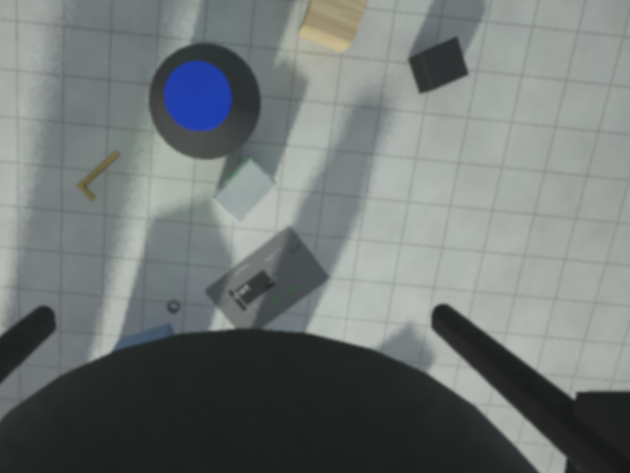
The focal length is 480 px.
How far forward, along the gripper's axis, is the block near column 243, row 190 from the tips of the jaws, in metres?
around 0.193 m

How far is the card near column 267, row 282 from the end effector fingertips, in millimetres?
around 241 mm

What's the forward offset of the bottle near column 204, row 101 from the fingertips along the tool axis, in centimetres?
around 9.1 cm

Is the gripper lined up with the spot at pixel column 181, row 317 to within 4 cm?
no

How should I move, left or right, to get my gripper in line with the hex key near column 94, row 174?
left

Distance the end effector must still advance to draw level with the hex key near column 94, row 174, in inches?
around 9.0 in

